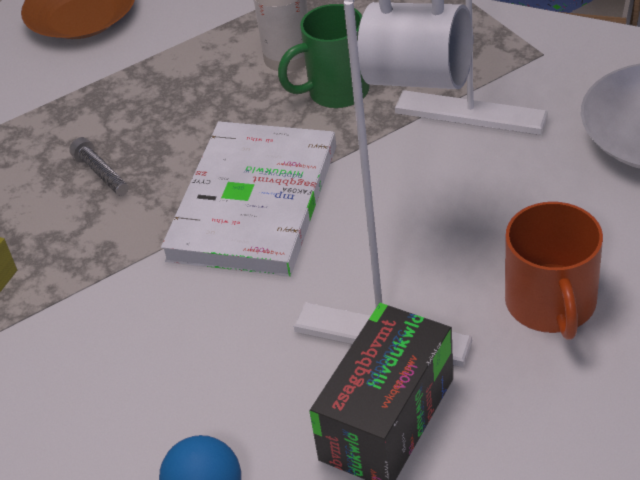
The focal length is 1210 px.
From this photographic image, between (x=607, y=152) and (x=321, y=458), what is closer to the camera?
(x=321, y=458)

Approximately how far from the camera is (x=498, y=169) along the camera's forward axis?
4.078 feet

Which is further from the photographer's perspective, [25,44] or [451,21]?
[25,44]

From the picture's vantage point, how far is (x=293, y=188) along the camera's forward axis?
4.005 feet

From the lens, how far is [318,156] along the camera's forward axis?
1250 mm

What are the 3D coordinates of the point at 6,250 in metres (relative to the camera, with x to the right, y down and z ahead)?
(-0.307, 0.010, 1.183)

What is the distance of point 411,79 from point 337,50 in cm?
28.3

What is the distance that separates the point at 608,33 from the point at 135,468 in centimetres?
73.8

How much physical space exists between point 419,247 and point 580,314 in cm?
17.8

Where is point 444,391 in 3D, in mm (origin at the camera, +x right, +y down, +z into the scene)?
(108, 131, 1048)

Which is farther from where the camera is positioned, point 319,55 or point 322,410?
point 319,55

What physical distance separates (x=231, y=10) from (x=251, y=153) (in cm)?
29.7

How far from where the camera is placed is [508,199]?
1211 mm

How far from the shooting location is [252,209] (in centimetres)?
120.5

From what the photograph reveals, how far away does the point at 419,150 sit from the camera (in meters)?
1.27

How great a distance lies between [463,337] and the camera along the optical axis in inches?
42.39

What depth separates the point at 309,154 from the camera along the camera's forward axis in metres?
1.25
